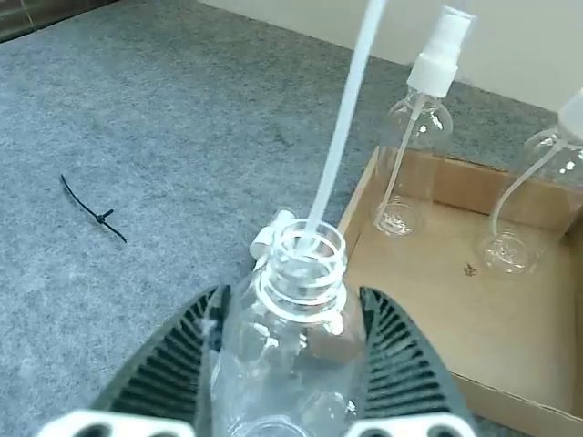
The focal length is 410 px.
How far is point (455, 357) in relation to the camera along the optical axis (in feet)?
0.770

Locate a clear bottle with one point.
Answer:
(291, 350)

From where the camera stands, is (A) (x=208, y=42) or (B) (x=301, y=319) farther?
(A) (x=208, y=42)

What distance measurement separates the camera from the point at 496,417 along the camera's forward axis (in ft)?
0.670

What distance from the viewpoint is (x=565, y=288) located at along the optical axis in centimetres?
26.3

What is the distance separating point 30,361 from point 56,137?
234 millimetres

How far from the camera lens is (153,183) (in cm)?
34.3

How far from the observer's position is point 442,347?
239 mm

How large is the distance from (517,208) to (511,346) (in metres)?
0.082

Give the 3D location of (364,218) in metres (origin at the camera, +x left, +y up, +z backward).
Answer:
(-0.045, 0.000, -0.292)

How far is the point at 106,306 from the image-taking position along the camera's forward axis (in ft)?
0.865

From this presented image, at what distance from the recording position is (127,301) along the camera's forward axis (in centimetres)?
26.6

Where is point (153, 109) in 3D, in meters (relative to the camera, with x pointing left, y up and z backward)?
(0.151, 0.111, -0.419)

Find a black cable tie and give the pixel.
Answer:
[100, 218]

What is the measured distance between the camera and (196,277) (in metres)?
0.277

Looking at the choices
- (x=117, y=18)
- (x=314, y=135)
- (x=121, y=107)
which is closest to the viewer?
(x=314, y=135)

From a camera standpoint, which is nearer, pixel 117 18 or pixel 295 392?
pixel 295 392

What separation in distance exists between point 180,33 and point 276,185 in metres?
0.327

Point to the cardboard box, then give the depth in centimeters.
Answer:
(492,337), 24.2 centimeters

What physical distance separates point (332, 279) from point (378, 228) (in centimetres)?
20.5
